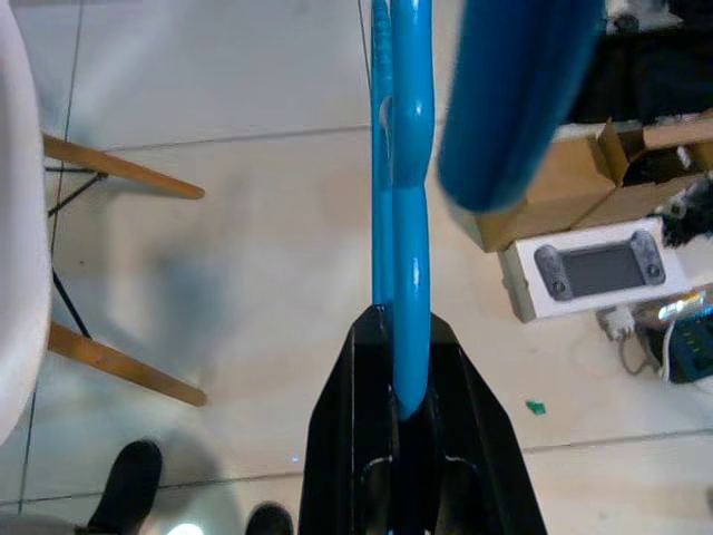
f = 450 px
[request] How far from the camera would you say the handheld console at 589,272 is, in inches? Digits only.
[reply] 26.6
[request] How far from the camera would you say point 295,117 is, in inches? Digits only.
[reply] 32.3
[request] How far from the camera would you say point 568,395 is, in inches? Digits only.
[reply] 26.2
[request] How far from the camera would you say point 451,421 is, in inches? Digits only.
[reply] 2.6
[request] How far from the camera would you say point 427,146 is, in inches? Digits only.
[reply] 2.7
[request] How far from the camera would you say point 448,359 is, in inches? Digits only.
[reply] 3.1
